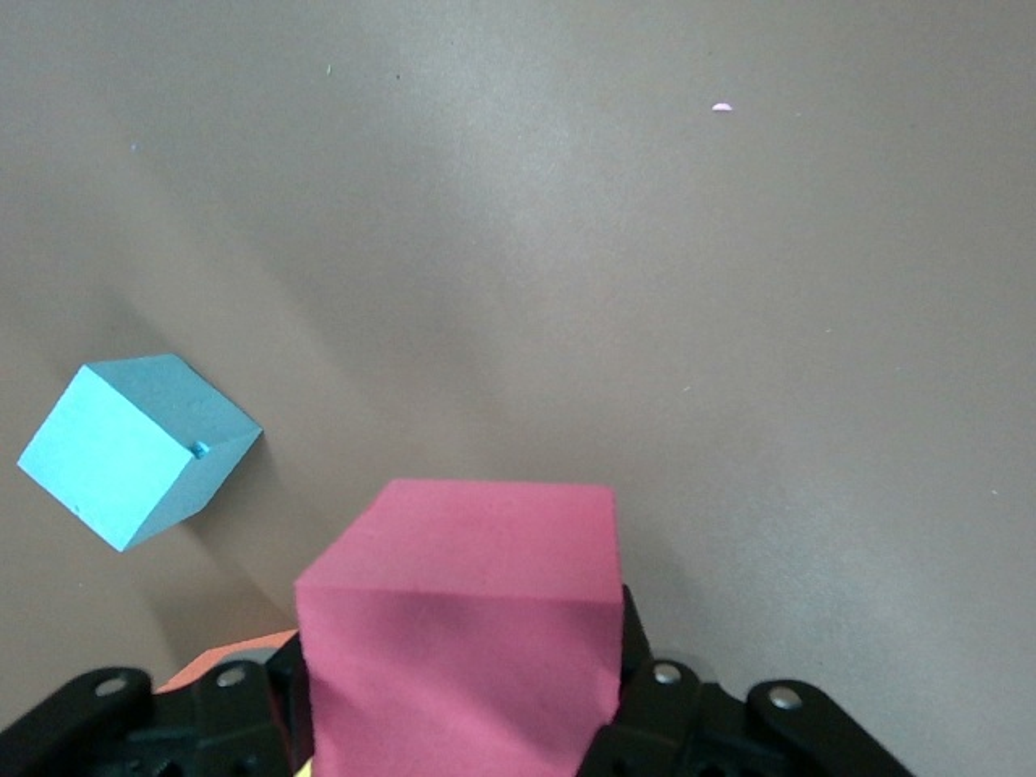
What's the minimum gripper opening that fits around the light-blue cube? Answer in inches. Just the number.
3.3
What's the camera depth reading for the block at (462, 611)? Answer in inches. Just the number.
4.4
